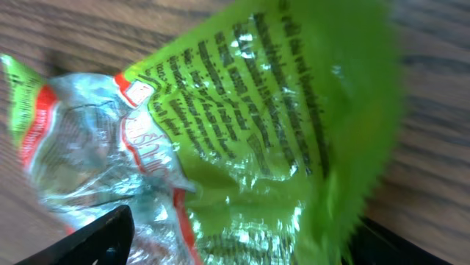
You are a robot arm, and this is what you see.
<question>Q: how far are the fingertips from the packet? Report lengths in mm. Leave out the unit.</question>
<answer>32</answer>
